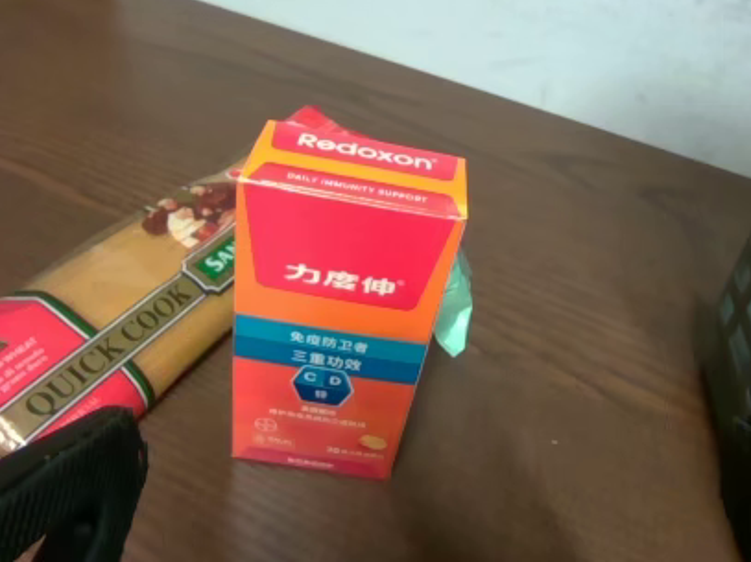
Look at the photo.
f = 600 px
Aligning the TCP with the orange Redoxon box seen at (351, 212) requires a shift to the left.
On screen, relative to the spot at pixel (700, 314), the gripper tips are lower.
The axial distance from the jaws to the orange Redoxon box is 9 centimeters.
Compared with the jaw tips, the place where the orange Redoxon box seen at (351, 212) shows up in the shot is higher.
